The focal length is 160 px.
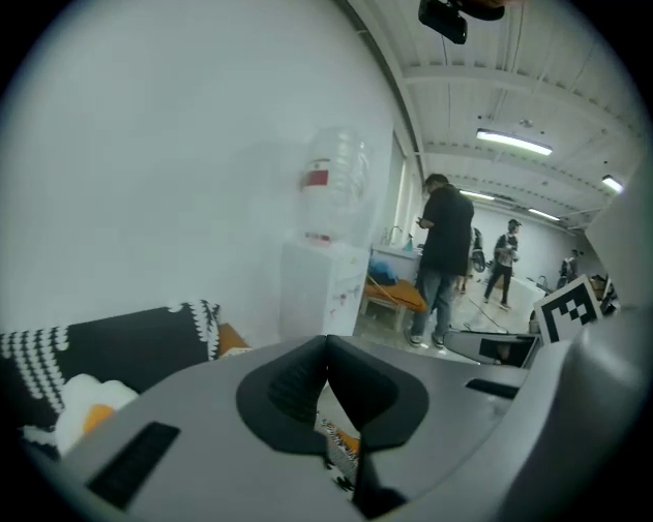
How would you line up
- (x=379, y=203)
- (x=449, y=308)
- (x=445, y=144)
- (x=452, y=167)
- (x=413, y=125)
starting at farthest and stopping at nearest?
(x=452, y=167) → (x=445, y=144) → (x=413, y=125) → (x=379, y=203) → (x=449, y=308)

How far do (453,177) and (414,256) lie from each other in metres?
4.424

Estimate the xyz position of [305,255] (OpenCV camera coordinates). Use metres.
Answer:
(-0.082, -0.020, 0.617)

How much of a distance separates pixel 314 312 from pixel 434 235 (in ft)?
3.593

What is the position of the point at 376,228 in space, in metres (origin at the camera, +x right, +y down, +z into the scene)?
(0.536, -0.345, 1.635)

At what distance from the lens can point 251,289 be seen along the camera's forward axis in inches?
24.91

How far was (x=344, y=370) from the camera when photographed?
87 mm

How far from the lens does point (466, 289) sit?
314.8cm

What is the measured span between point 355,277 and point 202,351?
660 millimetres

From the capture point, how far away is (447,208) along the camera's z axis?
0.985 meters

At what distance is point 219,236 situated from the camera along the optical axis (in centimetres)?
47.8

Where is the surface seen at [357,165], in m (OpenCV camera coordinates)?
(0.131, -0.399, 0.593)

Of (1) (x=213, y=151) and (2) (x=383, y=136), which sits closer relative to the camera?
(1) (x=213, y=151)

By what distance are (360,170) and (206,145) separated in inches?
22.96

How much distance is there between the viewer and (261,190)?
0.556 metres

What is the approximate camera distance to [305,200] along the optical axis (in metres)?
0.632

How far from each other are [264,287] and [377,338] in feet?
3.991

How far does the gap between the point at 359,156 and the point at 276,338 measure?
100.7 centimetres

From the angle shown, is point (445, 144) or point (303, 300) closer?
point (303, 300)

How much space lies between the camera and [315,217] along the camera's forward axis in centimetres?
61.8

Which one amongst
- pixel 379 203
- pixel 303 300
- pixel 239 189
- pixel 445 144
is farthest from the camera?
pixel 445 144

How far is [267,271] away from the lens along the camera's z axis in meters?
0.677

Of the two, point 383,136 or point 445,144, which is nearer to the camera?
point 383,136
